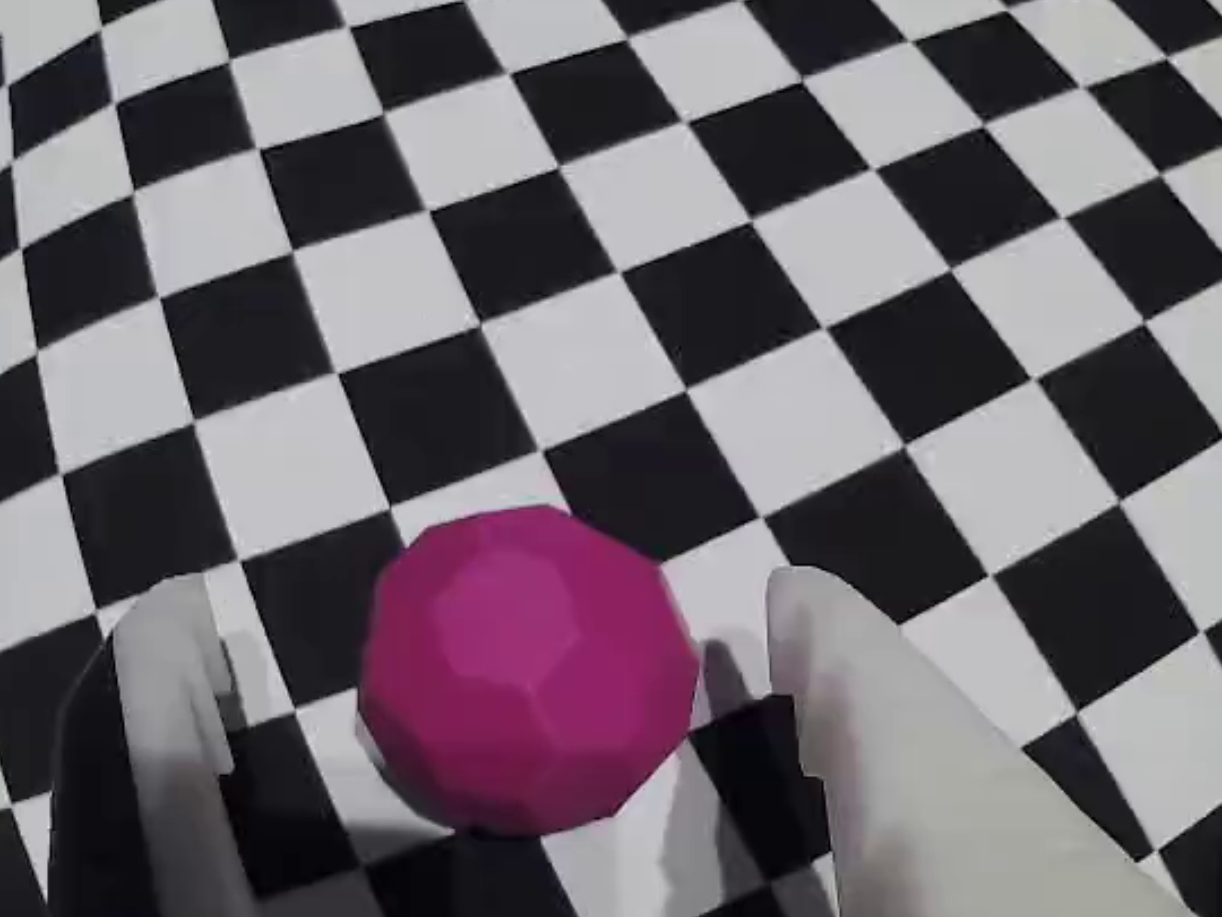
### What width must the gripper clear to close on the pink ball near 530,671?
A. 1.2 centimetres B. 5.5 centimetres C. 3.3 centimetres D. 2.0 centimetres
C

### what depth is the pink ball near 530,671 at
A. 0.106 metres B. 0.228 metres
A

